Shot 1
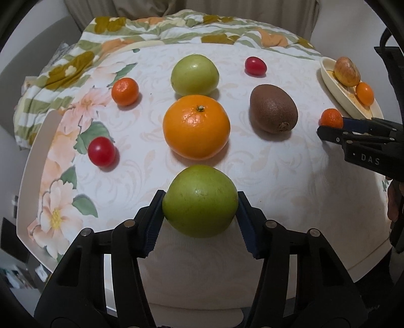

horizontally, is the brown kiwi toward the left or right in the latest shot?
right
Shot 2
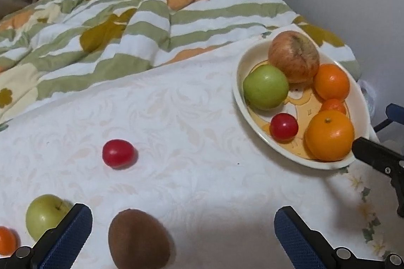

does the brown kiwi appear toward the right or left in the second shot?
left
